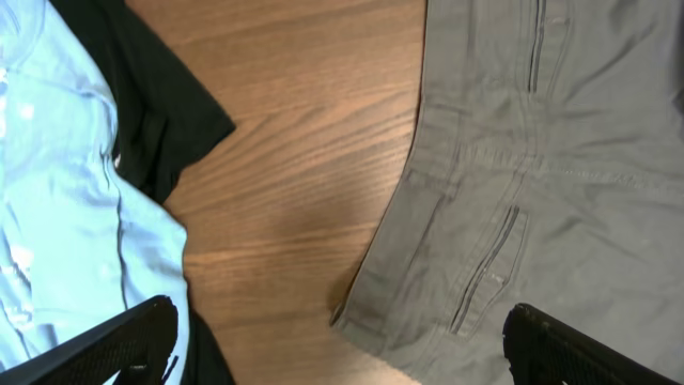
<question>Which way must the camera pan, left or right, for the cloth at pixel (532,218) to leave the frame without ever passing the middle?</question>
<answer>left</answer>
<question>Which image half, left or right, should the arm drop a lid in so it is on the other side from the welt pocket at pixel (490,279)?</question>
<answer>left</answer>
